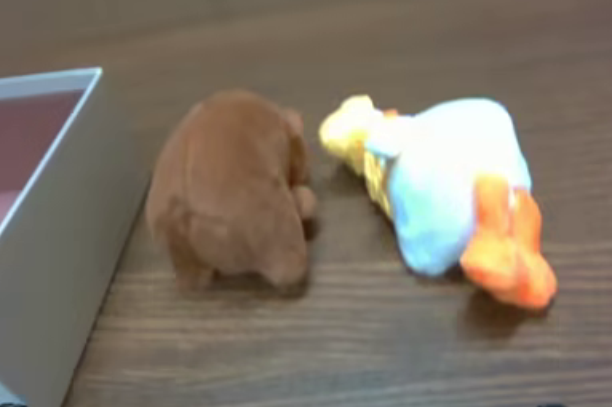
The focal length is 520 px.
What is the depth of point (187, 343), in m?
0.277
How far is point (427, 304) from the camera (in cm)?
27.0
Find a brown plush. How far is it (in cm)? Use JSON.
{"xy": [230, 200], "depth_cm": 25.4}
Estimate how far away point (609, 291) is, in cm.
25.8
